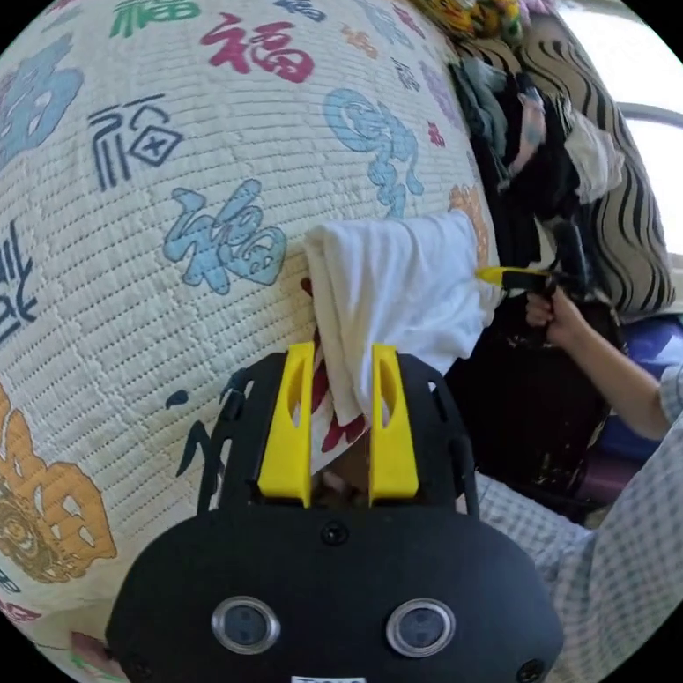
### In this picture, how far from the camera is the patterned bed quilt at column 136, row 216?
Roughly 10.7 cm.

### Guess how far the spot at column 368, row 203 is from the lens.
22.4 cm, roughly.

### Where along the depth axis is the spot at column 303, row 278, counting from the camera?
About 19.2 cm from the camera.

